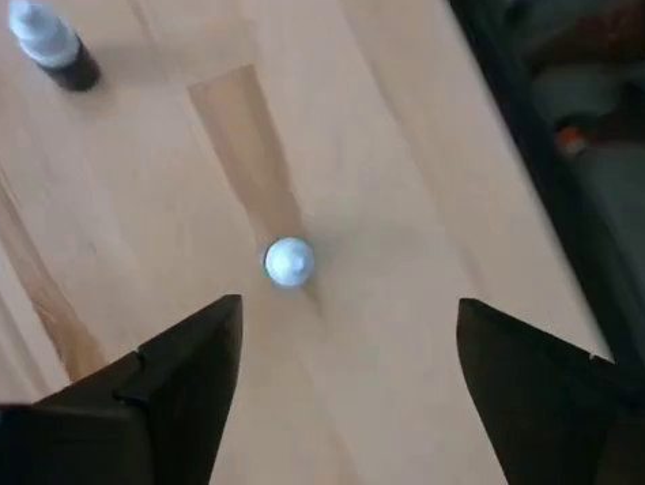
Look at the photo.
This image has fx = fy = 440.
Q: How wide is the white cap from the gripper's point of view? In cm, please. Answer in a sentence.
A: Side to side, the width of the white cap is about 1.9 cm.
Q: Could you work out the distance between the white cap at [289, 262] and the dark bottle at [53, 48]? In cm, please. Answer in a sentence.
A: The straight-line distance between the white cap and the dark bottle is 10.9 cm.
